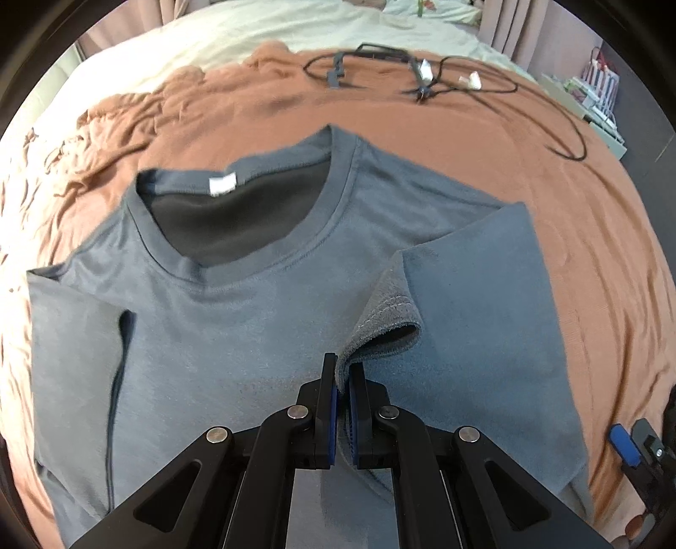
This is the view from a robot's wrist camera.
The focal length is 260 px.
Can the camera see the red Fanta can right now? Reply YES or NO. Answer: NO
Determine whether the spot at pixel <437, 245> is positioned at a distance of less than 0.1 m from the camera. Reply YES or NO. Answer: NO
